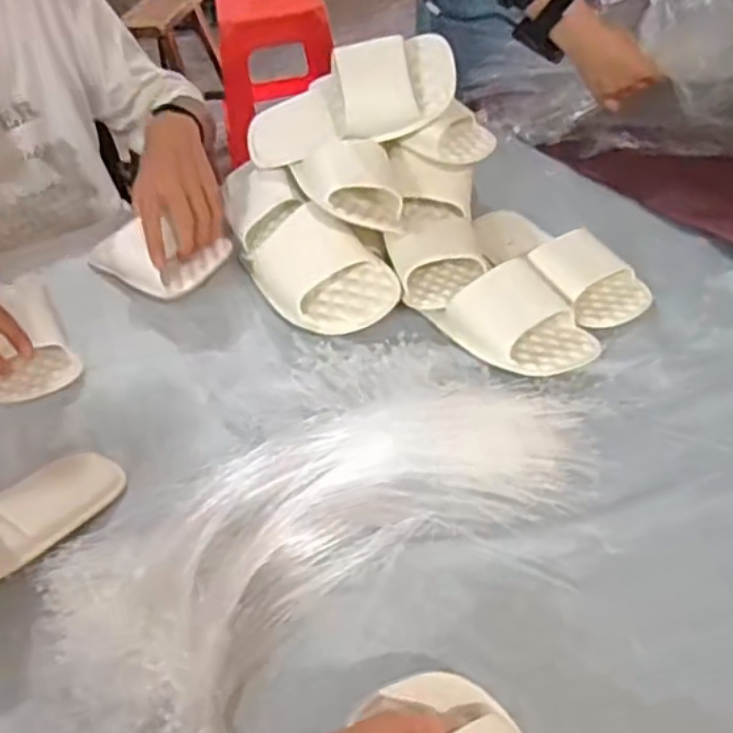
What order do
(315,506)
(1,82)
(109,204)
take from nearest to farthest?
(315,506)
(1,82)
(109,204)

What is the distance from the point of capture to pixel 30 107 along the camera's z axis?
3.365 feet

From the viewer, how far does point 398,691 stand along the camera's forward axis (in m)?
0.462

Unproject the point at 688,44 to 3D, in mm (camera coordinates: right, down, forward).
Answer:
(396, -396, 957)

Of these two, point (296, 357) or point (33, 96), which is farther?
point (33, 96)

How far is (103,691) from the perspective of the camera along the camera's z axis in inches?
19.73

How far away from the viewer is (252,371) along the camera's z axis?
74.7cm

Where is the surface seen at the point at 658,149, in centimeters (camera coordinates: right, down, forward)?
(38.6, -28.7, 102.8)

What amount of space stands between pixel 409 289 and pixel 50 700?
480 millimetres

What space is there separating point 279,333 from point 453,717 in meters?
0.426

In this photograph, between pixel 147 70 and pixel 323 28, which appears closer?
pixel 147 70

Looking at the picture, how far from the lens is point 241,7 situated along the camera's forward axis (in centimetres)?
219.3

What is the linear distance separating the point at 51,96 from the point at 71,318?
1.217ft

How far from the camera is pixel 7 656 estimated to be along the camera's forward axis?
535 mm

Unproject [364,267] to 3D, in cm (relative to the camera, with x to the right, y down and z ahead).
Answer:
(-0.2, -10.4, 81.2)

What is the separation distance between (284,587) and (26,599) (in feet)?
0.606

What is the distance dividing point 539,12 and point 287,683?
2.838 feet

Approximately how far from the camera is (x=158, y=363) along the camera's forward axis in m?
0.777

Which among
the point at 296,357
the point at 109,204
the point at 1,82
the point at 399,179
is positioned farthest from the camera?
the point at 109,204

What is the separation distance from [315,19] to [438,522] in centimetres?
197.7

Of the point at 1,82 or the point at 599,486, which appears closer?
the point at 599,486

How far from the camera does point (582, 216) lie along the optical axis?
91.6 cm

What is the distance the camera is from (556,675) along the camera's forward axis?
50.3cm
